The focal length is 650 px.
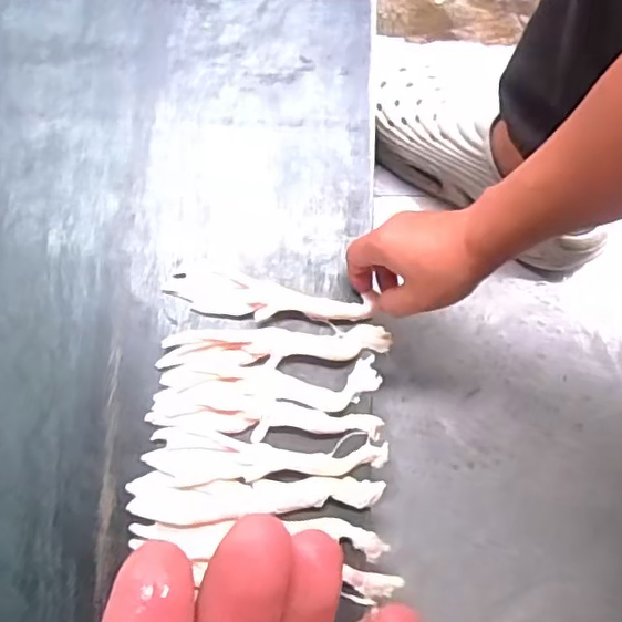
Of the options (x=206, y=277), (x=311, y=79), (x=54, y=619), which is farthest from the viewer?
(x=311, y=79)

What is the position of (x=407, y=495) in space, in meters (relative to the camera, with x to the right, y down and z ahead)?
(0.086, 0.163, 0.570)

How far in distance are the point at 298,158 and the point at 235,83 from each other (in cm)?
10.1

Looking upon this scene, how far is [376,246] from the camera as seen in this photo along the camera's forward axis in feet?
1.609

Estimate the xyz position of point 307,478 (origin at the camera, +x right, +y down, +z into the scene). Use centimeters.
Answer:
(-0.3, 13.1, 50.4)

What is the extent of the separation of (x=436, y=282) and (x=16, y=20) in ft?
1.592

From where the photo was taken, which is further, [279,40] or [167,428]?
[279,40]

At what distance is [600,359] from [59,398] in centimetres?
48.7

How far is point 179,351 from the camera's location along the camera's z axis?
0.532 meters

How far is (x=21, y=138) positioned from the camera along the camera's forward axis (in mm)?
593

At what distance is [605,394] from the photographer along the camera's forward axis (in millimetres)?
599

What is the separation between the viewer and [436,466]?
22.84 inches

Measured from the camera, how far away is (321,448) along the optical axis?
20.52 inches

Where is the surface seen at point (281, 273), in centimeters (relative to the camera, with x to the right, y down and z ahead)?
(-2.5, -3.2, 56.0)

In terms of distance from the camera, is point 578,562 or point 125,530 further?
point 578,562

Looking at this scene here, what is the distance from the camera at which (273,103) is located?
0.606 metres

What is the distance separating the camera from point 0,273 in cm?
55.7

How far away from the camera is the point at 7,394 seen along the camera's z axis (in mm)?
528

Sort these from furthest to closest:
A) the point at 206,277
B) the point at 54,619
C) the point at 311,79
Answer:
1. the point at 311,79
2. the point at 206,277
3. the point at 54,619

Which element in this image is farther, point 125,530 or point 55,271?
point 55,271

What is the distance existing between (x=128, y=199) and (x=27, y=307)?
0.129 m

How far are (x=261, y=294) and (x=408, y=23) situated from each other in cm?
52.6

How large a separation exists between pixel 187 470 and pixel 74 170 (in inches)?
11.41
